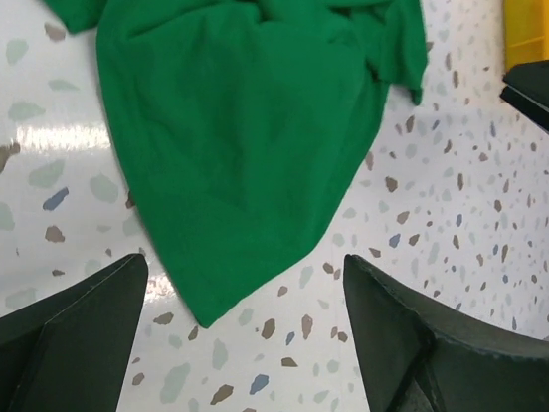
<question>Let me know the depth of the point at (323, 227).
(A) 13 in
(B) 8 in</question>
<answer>(A) 13 in</answer>
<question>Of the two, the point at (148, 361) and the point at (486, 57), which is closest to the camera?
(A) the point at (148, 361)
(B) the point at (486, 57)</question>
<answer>(A) the point at (148, 361)</answer>
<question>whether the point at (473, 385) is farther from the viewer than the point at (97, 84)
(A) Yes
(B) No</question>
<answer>(B) No</answer>
